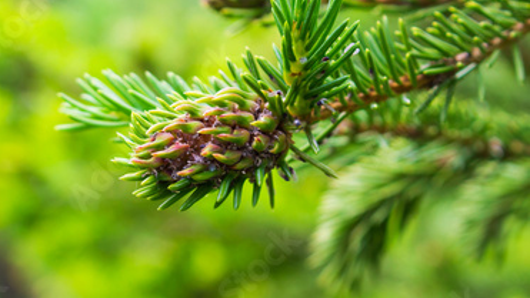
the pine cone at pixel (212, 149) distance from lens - 147 mm
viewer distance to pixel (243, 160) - 150 mm
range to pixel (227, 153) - 148 mm
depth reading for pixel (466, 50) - 171 mm
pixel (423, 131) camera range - 198 mm
